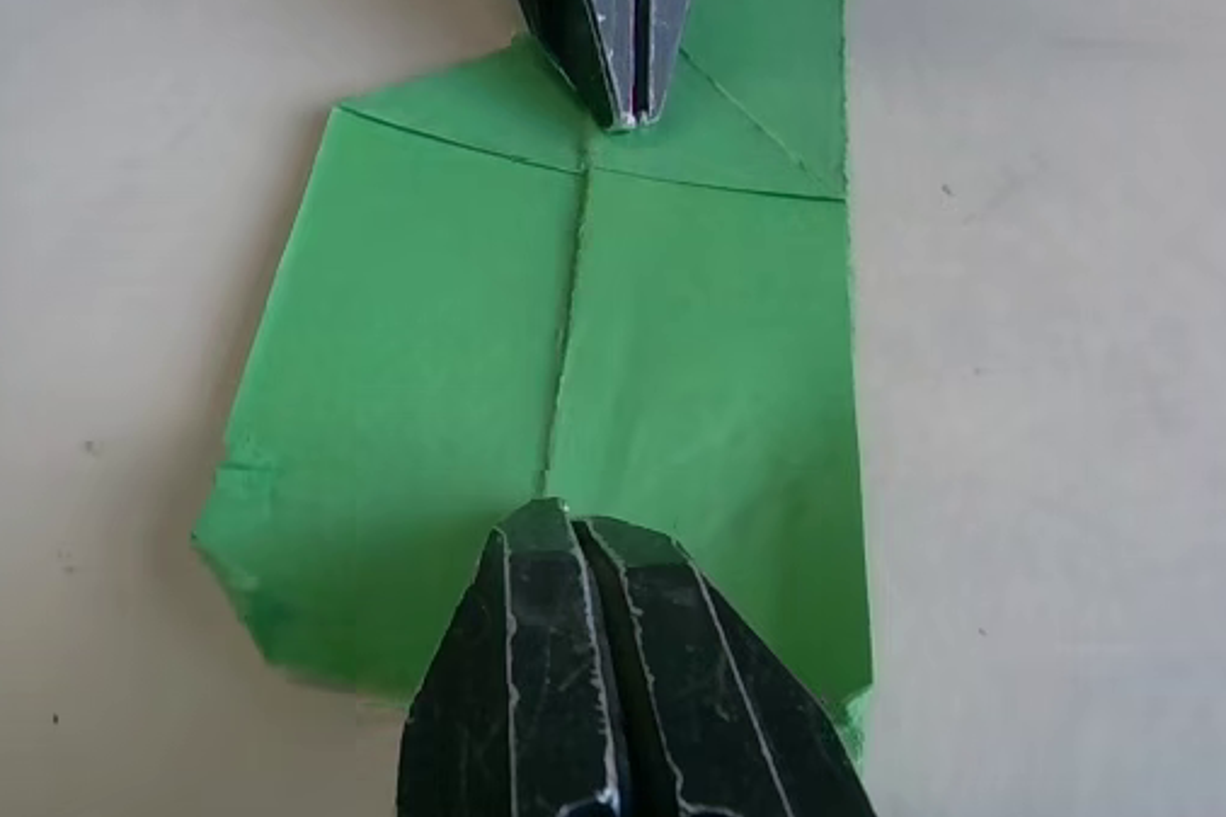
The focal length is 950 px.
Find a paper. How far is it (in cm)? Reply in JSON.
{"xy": [529, 304], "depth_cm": 12.2}
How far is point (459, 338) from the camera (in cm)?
12.0
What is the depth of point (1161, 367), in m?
0.11
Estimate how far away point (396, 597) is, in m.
0.10
